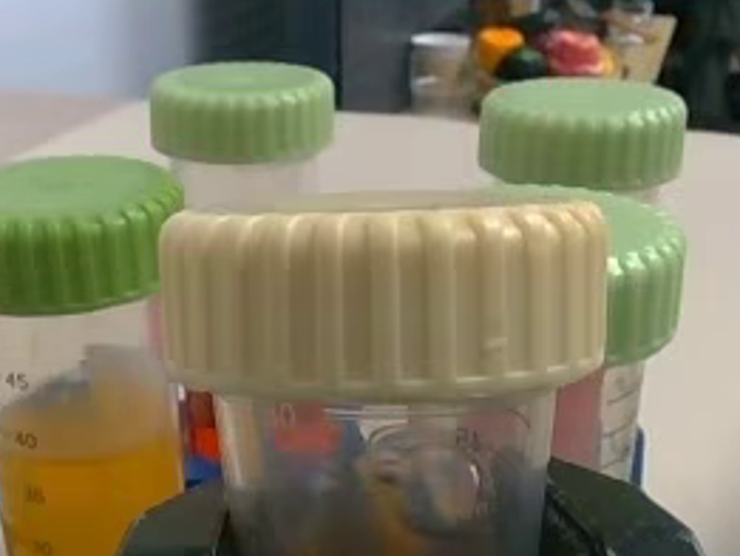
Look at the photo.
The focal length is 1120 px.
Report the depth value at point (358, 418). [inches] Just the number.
2.9
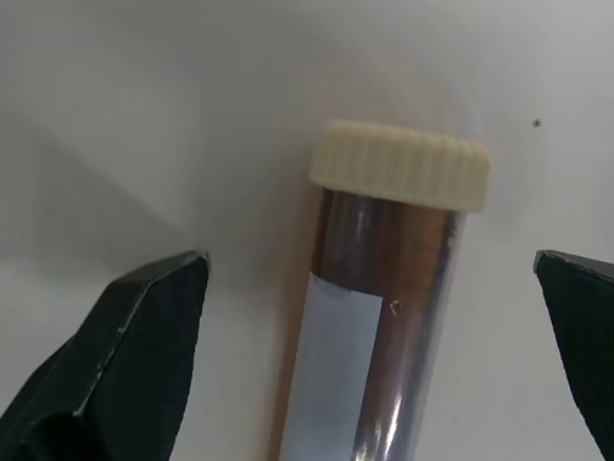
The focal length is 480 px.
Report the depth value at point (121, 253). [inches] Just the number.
4.2
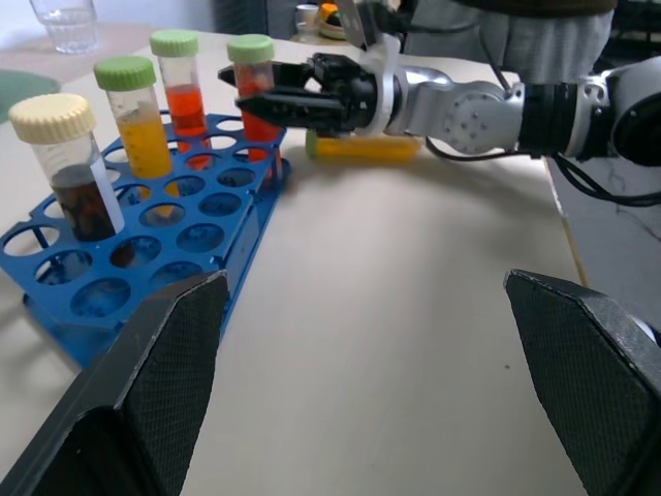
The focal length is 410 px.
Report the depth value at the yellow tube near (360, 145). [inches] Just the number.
15.9
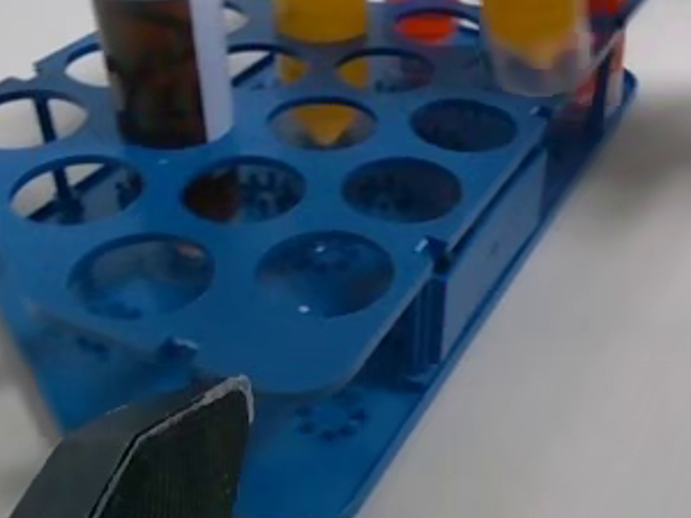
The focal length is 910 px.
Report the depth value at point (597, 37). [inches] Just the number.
11.3
